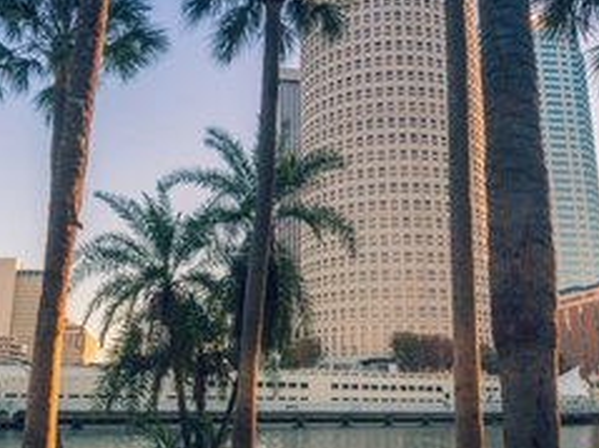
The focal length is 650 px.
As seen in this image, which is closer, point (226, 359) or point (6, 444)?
point (226, 359)

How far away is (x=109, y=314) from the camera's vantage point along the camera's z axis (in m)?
18.9

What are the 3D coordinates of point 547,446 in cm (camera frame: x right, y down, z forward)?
(152, 137, 414)

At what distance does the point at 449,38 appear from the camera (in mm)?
10588

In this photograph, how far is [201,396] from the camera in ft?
61.8

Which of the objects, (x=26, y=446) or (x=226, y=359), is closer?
(x=26, y=446)

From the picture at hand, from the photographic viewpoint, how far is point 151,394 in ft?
60.9

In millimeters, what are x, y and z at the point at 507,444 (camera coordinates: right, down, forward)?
(1284, 1366, 4158)

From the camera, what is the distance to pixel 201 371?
1882 centimetres

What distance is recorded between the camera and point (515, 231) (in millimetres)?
4403

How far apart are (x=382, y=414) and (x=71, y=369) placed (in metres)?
36.3

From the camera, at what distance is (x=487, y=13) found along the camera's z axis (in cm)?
496

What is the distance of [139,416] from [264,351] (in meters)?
4.27

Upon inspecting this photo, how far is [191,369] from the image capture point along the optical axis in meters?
18.7

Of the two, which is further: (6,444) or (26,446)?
(6,444)

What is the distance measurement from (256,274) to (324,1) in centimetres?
676

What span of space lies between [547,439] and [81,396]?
6757cm

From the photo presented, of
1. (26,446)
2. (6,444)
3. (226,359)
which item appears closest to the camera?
(26,446)

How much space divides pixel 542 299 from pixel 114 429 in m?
59.9

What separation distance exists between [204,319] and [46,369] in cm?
1216

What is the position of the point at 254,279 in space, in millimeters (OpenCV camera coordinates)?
(-868, 992, 11985)

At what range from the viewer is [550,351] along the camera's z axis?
4.28 m

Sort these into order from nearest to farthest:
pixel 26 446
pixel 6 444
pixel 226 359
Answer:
pixel 26 446
pixel 226 359
pixel 6 444
